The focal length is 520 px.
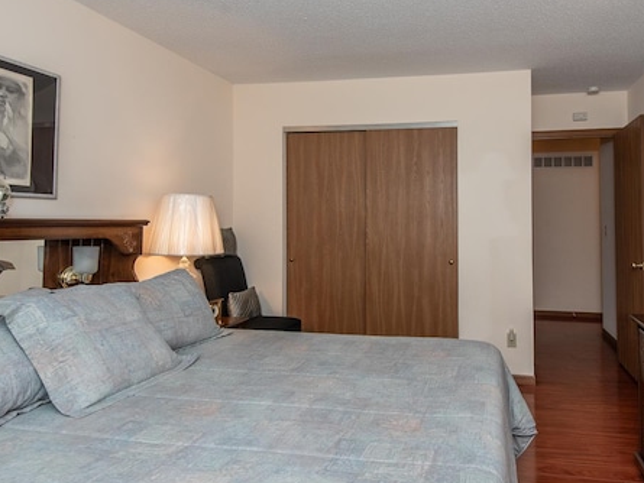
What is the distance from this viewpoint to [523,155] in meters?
4.01

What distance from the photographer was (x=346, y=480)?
1089mm

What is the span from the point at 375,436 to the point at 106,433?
0.72 metres

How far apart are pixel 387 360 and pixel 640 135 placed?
9.84 ft

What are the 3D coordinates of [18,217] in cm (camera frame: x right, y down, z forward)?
(-143, -11, 252)

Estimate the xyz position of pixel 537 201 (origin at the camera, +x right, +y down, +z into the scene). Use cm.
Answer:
(298, -55, 707)

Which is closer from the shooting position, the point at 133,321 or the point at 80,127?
the point at 133,321

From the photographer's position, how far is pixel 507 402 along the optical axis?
1.92m

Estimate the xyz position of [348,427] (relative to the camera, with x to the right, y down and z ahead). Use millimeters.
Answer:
(71, 502, 1400)

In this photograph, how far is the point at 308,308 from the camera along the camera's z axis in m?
4.54

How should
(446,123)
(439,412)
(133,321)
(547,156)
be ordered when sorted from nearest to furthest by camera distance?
(439,412), (133,321), (446,123), (547,156)

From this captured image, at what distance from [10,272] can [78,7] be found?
1.52m

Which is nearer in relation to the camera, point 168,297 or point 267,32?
point 168,297

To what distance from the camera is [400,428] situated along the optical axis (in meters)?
1.38

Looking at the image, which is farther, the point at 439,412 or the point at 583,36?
the point at 583,36

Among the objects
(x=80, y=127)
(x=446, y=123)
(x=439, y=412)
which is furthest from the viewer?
(x=446, y=123)

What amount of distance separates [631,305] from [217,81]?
12.5ft

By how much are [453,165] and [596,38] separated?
52.8 inches

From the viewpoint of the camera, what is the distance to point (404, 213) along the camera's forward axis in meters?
4.29

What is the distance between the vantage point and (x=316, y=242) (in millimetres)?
4521

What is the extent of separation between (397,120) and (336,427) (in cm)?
327

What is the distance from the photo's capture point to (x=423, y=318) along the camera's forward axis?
4250mm

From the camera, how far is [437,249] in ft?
13.8
